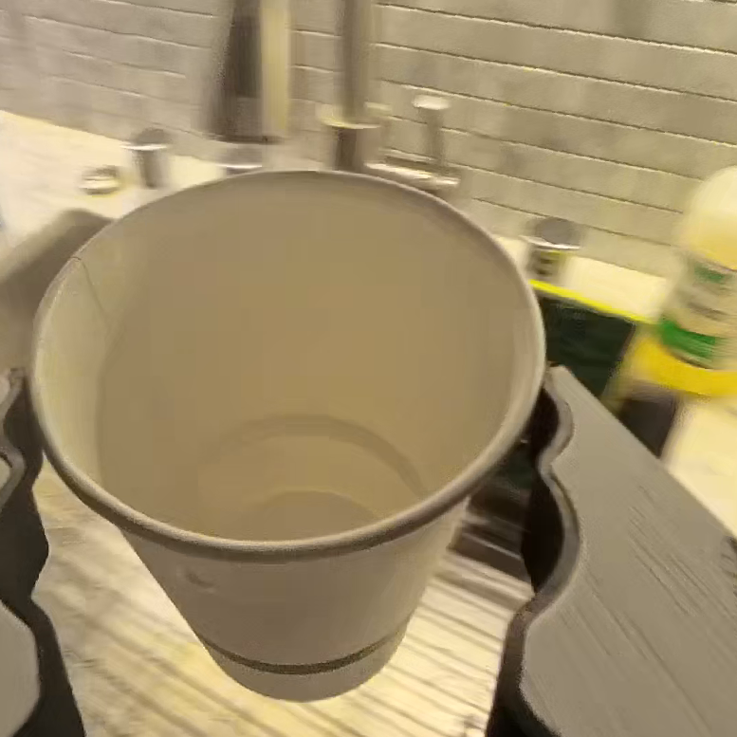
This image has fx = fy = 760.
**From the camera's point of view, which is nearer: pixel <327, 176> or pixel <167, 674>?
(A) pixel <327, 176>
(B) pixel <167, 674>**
A

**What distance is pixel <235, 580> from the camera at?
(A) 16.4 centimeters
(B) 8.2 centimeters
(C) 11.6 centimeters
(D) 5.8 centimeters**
C

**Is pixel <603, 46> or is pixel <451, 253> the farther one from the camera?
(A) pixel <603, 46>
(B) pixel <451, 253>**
A

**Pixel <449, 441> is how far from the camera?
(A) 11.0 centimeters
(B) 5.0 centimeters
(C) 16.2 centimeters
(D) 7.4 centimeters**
C

